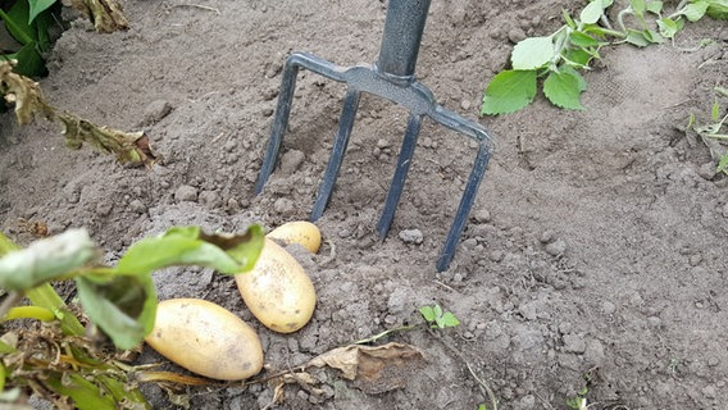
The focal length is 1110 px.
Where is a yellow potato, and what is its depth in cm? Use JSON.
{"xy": [205, 340], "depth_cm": 88.6}
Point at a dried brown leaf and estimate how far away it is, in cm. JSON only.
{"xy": [373, 364], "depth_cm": 92.7}
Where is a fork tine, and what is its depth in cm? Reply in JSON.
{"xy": [278, 123], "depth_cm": 110.9}
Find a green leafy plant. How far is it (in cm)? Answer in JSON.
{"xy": [430, 322], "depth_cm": 95.9}
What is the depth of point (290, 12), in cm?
132.2
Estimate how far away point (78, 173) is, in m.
1.151
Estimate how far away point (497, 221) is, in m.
1.109
